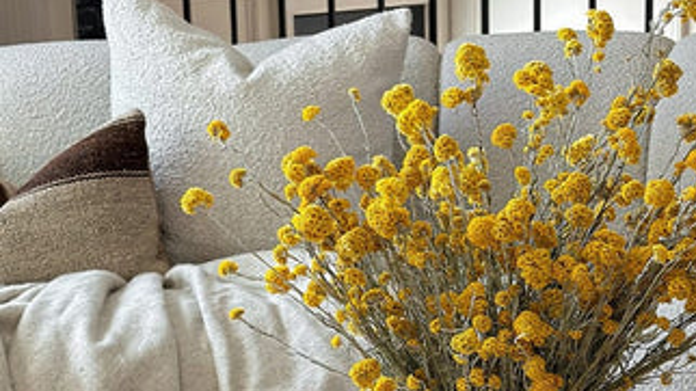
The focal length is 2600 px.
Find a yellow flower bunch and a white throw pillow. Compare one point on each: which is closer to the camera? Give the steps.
Yellow flower bunch: at (545, 243), depth ≈ 225.6 cm
White throw pillow: at (247, 106), depth ≈ 388.4 cm
Comparison: 225.6 < 388.4
Closer: yellow flower bunch
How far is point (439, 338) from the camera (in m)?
2.329
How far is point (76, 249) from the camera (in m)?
3.735
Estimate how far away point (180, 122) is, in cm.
390.8
